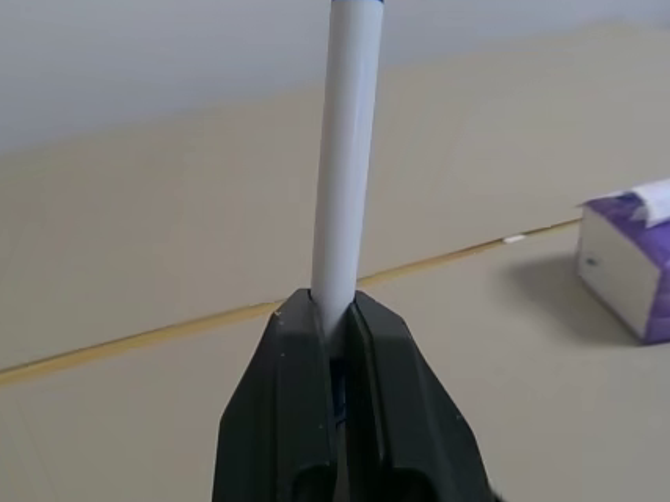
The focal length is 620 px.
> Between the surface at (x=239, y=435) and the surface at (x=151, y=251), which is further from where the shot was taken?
the surface at (x=151, y=251)
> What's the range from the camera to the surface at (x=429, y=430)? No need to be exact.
9 centimetres
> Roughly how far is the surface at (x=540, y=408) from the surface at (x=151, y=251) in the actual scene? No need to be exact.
37 centimetres
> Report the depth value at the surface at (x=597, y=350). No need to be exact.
41 centimetres
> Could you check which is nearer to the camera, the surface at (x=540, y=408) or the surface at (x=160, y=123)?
the surface at (x=540, y=408)
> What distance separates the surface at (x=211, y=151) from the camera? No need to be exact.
79 centimetres
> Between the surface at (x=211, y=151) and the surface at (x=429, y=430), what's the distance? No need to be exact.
74 centimetres
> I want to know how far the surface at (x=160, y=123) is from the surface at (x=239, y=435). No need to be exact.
90 centimetres
